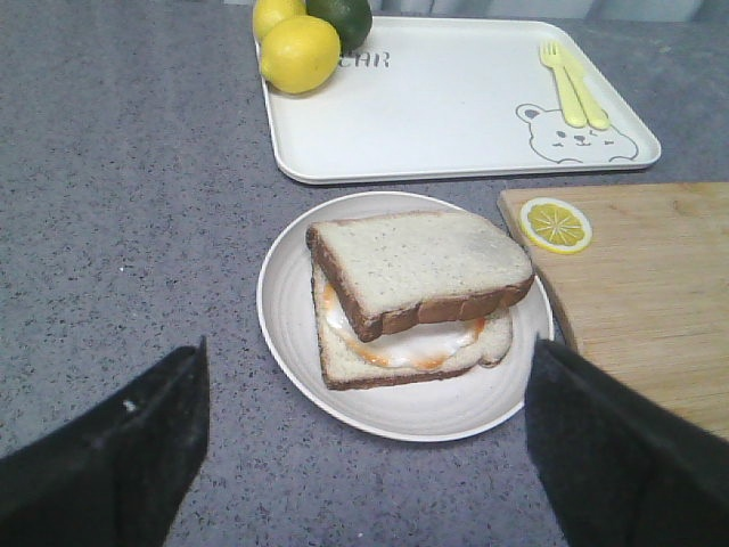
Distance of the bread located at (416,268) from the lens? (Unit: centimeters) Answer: About 35.7 centimeters from the camera.
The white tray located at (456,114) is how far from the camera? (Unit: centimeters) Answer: Depth: 56.3 centimeters.
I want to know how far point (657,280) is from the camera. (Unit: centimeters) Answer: Somewhere near 43.5 centimeters.
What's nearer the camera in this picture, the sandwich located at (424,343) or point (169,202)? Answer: I'd say the sandwich located at (424,343).
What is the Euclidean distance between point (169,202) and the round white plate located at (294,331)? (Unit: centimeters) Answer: They're about 15.3 centimeters apart.
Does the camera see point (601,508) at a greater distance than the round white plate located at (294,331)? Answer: No
